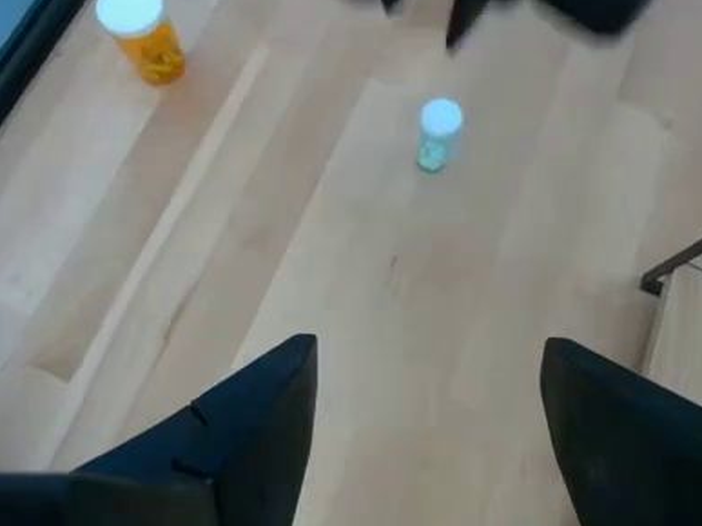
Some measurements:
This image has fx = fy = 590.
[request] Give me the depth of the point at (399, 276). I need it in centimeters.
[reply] 41.5 centimeters
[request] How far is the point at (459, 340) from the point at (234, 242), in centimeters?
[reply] 17.3 centimeters
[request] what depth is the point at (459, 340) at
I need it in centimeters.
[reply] 40.0 centimeters
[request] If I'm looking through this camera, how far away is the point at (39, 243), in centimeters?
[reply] 42.8 centimeters
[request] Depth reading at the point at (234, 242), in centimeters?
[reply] 42.5 centimeters
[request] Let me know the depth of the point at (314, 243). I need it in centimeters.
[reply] 42.3 centimeters
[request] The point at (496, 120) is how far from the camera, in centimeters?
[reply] 45.0 centimeters
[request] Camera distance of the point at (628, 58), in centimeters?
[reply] 46.4 centimeters
